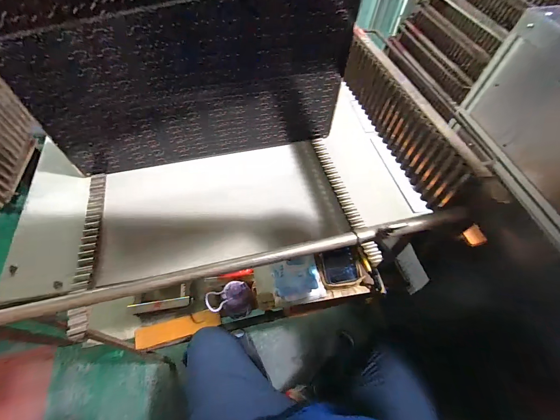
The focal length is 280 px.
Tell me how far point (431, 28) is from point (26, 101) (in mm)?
995

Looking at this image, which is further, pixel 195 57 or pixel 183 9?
pixel 195 57

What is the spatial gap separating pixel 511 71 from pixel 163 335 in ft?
3.44

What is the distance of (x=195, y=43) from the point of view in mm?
400

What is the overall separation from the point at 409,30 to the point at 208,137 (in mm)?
764

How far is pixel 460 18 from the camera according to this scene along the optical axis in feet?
2.42

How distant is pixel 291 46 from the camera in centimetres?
44.7

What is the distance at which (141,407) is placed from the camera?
1.03m

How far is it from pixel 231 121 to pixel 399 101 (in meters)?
0.30

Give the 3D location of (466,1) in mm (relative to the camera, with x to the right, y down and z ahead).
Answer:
(493, -553, 730)

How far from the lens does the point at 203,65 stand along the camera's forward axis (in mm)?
429

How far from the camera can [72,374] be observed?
3.463ft

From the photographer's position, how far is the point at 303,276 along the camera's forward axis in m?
0.62

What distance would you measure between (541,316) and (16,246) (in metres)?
0.92

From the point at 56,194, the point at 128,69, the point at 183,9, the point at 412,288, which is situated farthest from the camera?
the point at 412,288

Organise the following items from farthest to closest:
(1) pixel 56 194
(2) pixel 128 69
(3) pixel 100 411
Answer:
(3) pixel 100 411, (1) pixel 56 194, (2) pixel 128 69

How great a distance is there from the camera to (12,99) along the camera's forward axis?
38.4 centimetres

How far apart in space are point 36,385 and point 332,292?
3.895ft

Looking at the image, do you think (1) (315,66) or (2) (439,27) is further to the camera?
(2) (439,27)

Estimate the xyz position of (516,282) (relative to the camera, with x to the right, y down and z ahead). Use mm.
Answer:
(446, 138, 520)

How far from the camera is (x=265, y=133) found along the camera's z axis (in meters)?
0.57

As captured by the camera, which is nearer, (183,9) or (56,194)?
(183,9)

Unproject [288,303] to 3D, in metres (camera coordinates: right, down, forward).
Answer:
(0.020, 0.226, 0.665)
